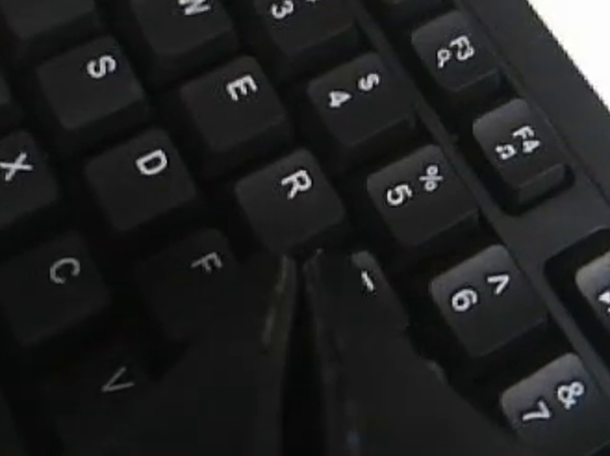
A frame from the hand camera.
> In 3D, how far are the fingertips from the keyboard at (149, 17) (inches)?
2.6 inches
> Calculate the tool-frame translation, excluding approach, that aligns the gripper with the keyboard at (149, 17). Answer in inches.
left 1.0 inches, up 1.4 inches
